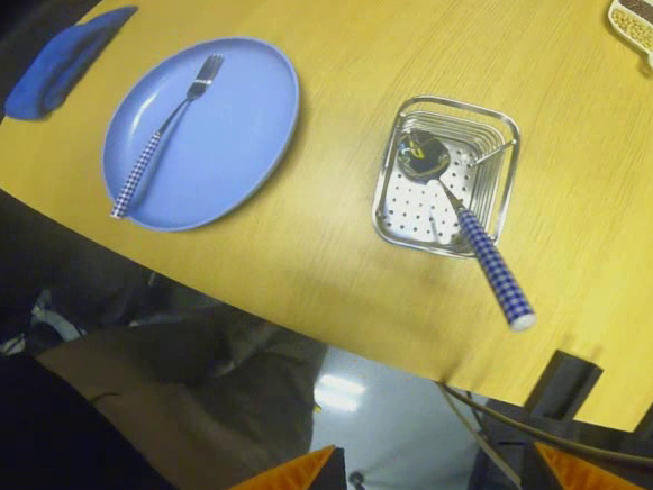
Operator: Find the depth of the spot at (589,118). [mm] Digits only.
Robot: 260
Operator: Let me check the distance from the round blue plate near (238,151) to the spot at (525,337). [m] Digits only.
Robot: 0.315
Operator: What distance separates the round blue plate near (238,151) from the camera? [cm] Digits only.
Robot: 31.0
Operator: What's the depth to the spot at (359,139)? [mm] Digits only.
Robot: 300
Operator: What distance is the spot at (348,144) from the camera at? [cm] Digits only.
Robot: 30.1
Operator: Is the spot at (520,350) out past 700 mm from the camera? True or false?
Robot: false
